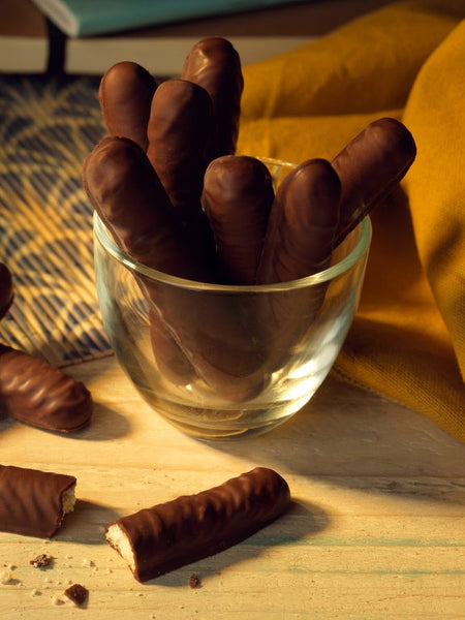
### From where this photo was taken, how far away is the chocolate covered finger biscuit seen at [175, 256]?
39.5 cm

### What's the grasp width for the short chocolate biscuit piece seen at [197, 523]?
1.6 cm

### What's your best estimate of how long the glass rim seen at [236, 288] is?
6.7 cm

### Please estimate the real-world length of the short chocolate biscuit piece seen at [197, 523], taking its longest visible dimension.
4.8 cm

### narrower than 6 cm, the clear glass tumbler seen at [226, 336]?
No

### How broad is the chocolate covered finger biscuit seen at [175, 256]?
1.6 cm

### So how long's the chocolate covered finger biscuit seen at [175, 256]?
7.7 cm

